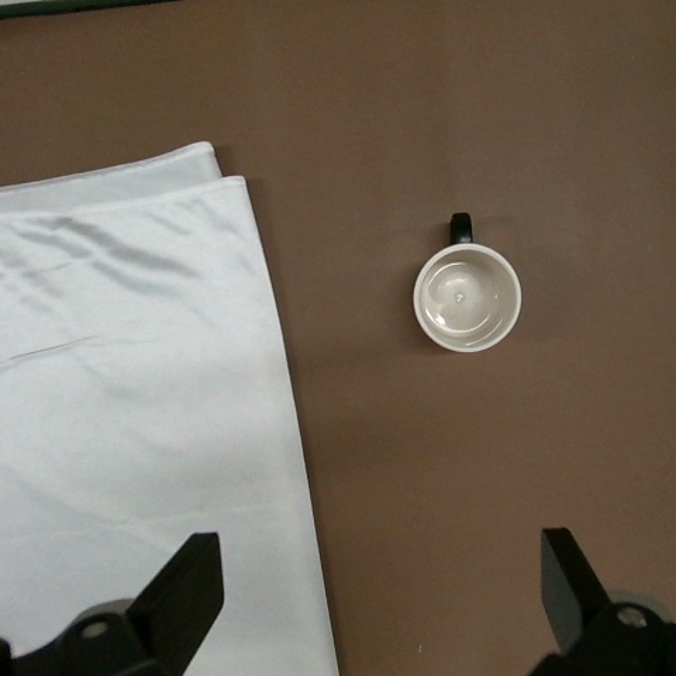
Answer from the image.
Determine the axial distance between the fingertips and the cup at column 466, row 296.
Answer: 40.2 centimetres.
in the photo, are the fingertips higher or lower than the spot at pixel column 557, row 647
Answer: Higher.
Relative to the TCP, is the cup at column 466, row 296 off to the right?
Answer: Yes.
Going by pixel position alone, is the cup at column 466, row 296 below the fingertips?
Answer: No.
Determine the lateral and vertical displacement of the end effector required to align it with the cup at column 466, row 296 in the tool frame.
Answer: Right: 6.3 centimetres, up: 5.8 centimetres.
